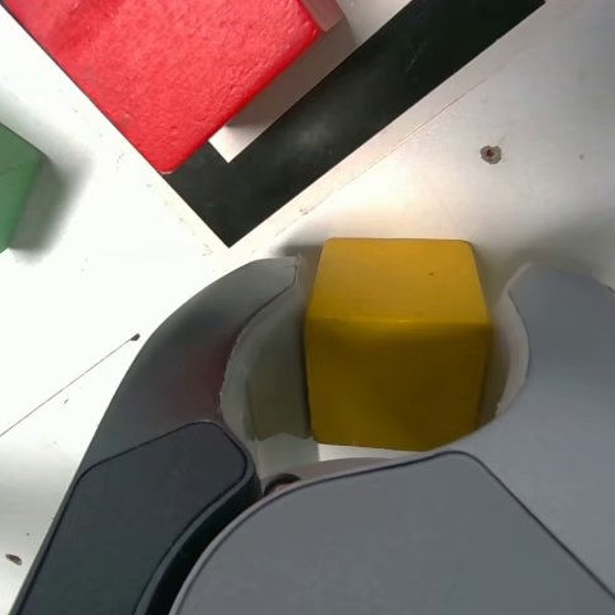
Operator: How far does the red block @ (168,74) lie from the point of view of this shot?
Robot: 86 millimetres or so.
